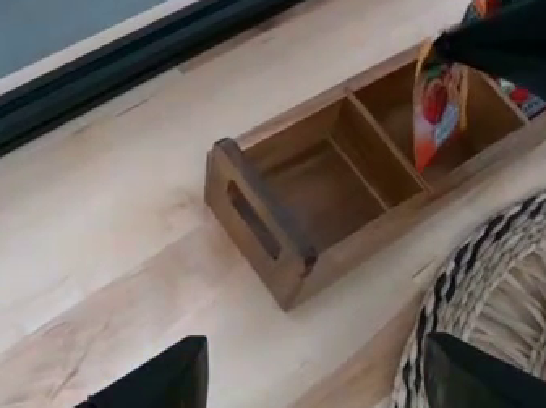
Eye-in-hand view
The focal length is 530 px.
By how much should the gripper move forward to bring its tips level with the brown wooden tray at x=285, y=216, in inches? About 4.7 inches, forward only.
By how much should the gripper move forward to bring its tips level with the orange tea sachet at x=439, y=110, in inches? About 6.9 inches, forward only.
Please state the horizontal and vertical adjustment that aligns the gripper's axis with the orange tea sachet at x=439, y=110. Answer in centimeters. You'd move 7.3 centimeters right and 4.0 centimeters up.
